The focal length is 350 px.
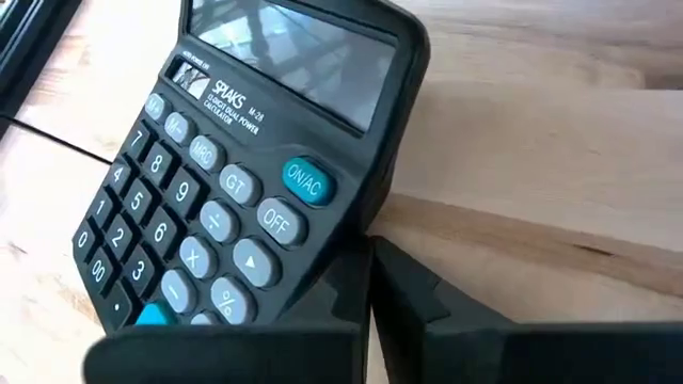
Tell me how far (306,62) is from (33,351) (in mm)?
201

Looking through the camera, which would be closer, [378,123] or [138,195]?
[378,123]

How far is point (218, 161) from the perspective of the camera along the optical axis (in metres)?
0.099

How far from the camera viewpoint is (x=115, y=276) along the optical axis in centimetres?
11.3

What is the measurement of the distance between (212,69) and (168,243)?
0.056 m

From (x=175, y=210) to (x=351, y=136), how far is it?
0.198 ft

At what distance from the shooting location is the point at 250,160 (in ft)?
0.315

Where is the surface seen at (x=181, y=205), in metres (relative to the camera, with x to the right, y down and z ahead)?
(-0.047, 0.004, 0.103)

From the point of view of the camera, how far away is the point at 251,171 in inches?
3.74

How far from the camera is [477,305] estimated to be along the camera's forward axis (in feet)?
0.207

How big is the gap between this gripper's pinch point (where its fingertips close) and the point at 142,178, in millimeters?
81

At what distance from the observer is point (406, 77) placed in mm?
77

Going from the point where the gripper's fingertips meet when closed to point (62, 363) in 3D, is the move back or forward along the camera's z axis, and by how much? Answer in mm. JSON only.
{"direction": "forward", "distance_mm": 49}

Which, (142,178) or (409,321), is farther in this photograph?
(142,178)

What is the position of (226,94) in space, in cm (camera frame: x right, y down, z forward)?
(-3.4, -3.0, 10.5)

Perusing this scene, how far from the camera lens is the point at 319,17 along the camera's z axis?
0.091 m

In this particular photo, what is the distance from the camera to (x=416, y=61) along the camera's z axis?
7.7 cm

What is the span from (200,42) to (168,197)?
5.3cm

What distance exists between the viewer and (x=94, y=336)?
154 millimetres

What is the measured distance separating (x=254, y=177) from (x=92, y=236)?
0.246 feet

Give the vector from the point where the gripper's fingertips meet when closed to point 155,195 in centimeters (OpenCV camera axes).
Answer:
(-7.0, -1.8, 0.2)

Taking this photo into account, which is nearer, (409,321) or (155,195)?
(409,321)

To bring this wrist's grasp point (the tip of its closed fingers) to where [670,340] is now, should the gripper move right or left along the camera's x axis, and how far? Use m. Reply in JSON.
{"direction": "right", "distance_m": 0.022}

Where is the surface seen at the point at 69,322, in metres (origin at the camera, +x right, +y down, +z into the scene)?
(-0.131, 0.063, 0.166)
